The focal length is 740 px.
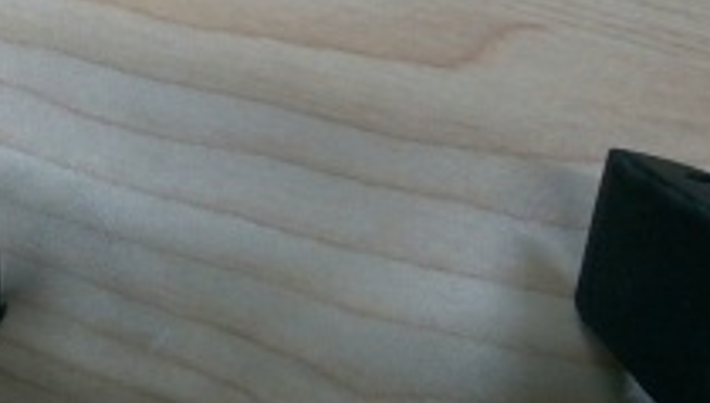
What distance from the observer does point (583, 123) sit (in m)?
0.124

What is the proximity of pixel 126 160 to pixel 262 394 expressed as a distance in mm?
40

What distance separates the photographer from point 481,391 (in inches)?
4.09

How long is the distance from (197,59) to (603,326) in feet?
0.232

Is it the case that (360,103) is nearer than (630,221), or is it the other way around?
(630,221)

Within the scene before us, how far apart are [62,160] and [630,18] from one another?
0.098m

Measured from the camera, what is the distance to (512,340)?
0.107 m

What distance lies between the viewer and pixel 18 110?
10.8 centimetres

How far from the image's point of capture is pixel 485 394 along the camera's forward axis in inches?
4.08

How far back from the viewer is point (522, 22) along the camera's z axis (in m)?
0.131

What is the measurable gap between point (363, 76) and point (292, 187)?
23 mm

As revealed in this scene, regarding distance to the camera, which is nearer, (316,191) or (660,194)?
(660,194)

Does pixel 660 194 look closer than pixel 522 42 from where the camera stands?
Yes

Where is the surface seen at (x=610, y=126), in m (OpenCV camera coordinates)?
(0.039, -0.012, 0.124)

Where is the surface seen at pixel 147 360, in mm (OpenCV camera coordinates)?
(-28, 22, 97)

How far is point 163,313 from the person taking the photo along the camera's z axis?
0.100 meters

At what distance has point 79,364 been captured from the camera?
0.313 feet

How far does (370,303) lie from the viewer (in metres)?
0.106

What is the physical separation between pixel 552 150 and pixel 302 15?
0.149 feet

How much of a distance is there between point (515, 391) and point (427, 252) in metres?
0.022

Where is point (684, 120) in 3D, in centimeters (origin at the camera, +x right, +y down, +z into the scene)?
(5.1, -1.3, 12.7)
